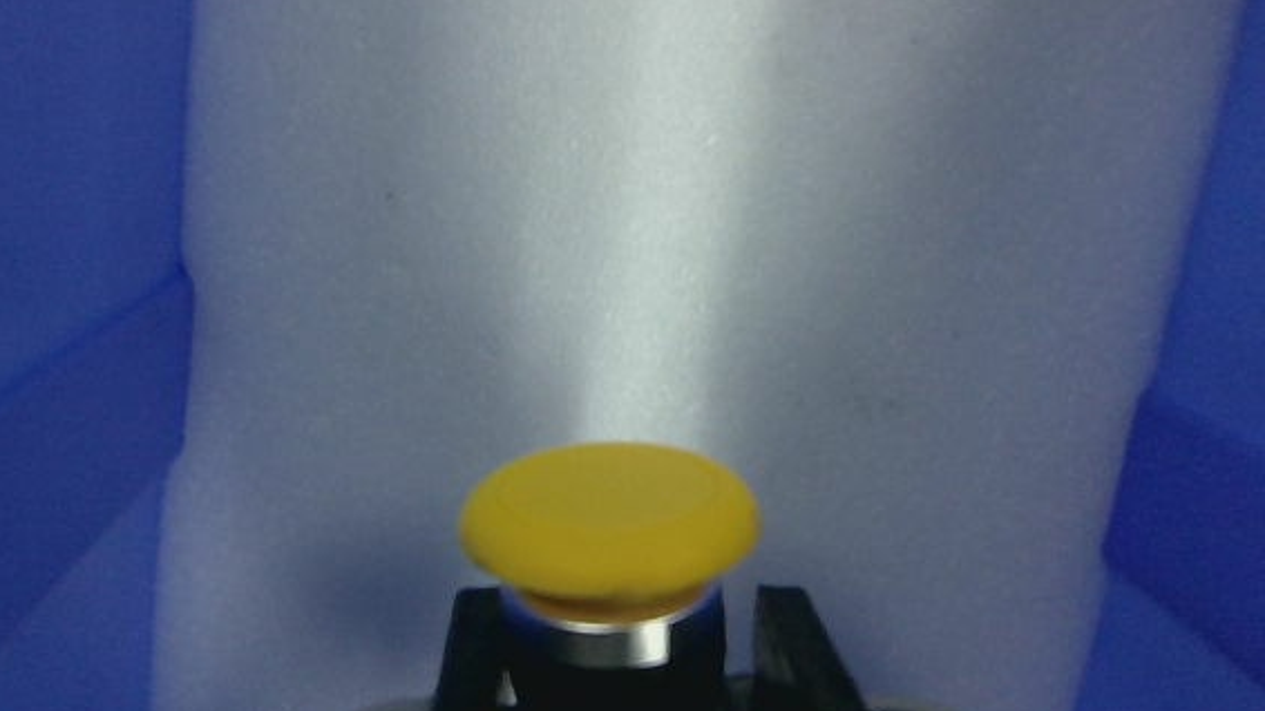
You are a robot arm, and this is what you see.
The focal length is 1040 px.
(1) Depth estimate for the yellow-capped button at (606, 528), please. [millimeters] Reply in plain English.
Solution: The yellow-capped button at (606, 528) sits about 139 mm away.
(2) Edge to edge, how wide is the yellow-capped button at (606, 528)? [millimeters] Reply in plain English.
Solution: I'd put it at 41 mm.
